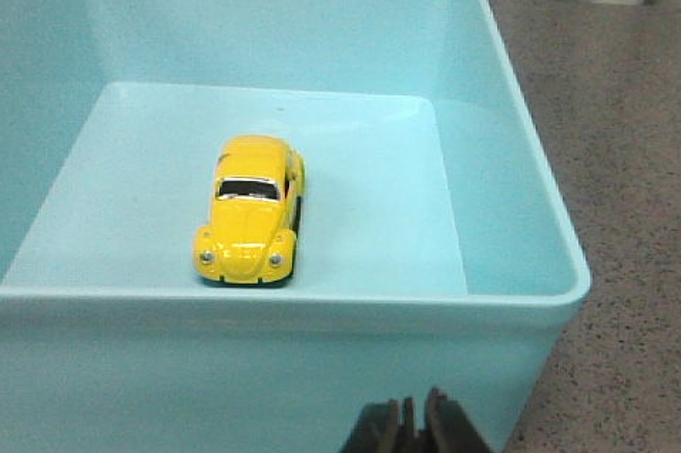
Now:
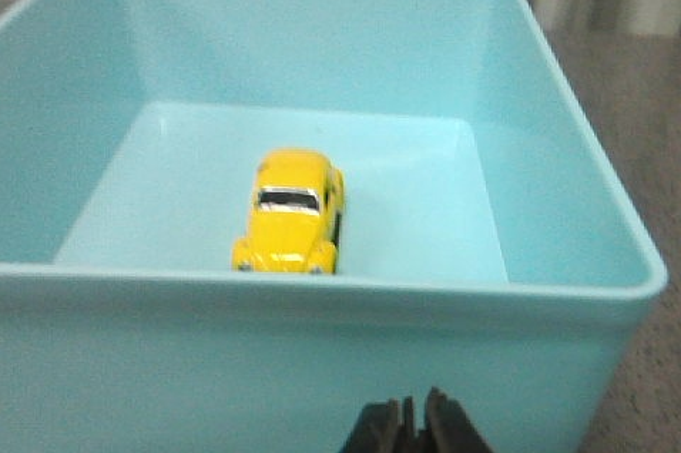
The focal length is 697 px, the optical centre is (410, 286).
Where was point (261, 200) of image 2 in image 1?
[222, 190]
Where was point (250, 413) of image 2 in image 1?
[206, 402]
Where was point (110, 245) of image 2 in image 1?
[76, 233]
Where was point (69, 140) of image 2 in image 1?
[30, 130]
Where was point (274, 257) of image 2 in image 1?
[235, 246]
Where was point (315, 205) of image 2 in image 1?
[275, 195]
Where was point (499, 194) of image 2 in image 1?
[454, 175]
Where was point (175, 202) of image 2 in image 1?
[139, 188]
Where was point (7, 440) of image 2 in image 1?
out of view
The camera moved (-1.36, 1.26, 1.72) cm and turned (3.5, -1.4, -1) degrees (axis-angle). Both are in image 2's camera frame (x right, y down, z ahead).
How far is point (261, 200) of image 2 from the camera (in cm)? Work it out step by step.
Match in image 1: (222, 190)
Lens distortion: small
Without the rotation = (222, 190) rotated by (-3.5, 1.4, 1) degrees = (243, 230)
Shift in y = 230 - 200 = 30 px
Pixels from centre = 230 - 286 = -56 px
Depth = (focal length * move down - pixels from centre * move ahead) / shift = (697 * 1.26 - (-56) * 1.72) / 30 = (878.22 - (-96.32)) / 30 = 974.54 / 30 = 32.5 cm
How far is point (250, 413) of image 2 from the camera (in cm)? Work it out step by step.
Match in image 1: (206, 402)
Lens distortion: small
Without the rotation = (206, 402) rotated by (-3.5, 1.4, 1) degrees = (220, 442)
Shift in x = 220 - 250 = -30 px
Pixels from centre = 220 - 410 = -190 px
Depth = (focal length * move right - pixels from centre * move ahead) / shift = (697 * (-1.36) - (-190) * 1.72) / (-30) = (-947.92 - (-326.8)) / (-30) = -621.12 / (-30) = 20.7 cm
